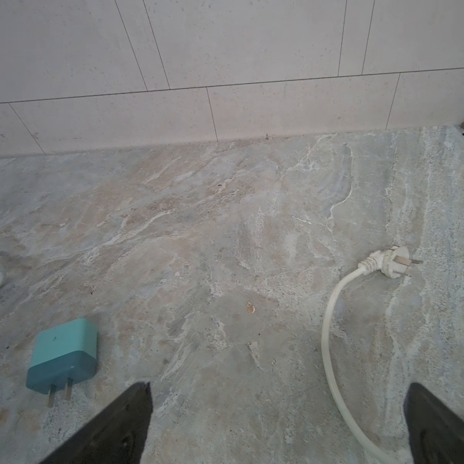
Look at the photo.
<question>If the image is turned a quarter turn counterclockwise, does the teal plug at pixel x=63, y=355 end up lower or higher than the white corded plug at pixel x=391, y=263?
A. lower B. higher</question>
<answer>A</answer>
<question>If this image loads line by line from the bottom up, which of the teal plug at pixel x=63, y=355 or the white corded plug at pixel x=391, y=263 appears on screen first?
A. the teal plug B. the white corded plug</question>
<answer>A</answer>
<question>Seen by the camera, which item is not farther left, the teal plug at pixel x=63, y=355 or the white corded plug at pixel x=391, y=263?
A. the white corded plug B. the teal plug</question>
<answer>A</answer>
